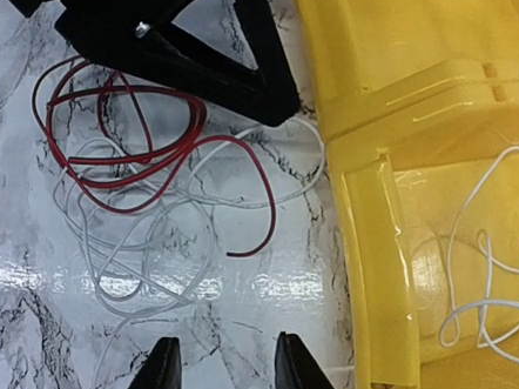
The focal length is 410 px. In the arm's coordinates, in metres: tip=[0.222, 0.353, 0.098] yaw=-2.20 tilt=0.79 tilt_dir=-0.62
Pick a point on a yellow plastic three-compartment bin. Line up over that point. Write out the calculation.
Yellow plastic three-compartment bin: pixel (455, 2)
Where the gripper would land: (230, 324)
Offset right in the image ≈ 0.150 m
Offset up in the image ≈ 0.180 m
Image right, in the arm's axes = (cos(yaw), sin(yaw)) = (cos(-2.20), sin(-2.20)) = (-0.589, -0.808)
Image up, in the arm's axes = (-sin(yaw), cos(yaw)) = (0.808, -0.589)
Move = offset right × image right + offset up × image up = 0.150 × (-0.589, -0.808) + 0.180 × (0.808, -0.589) = (0.057, -0.227) m
Target = tip + move = (0.222, 0.353) + (0.057, -0.227) = (0.279, 0.126) m
Length of the move = √(0.057² + (-0.227)²) = 0.234 m
Already lined up (within 0.02 m)? 0.234 ≥ 0.02, so no
